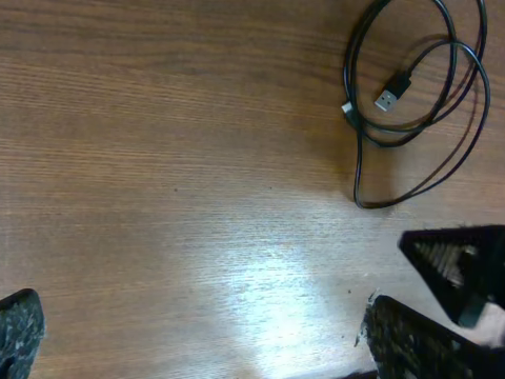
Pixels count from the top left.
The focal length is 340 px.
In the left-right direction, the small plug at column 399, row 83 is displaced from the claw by 6 in to the right.
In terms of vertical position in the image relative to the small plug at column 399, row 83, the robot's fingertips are further down.
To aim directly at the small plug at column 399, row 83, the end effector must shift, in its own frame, up.
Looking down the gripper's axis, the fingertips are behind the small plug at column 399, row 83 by 9 in.
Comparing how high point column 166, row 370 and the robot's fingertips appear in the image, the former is lower.
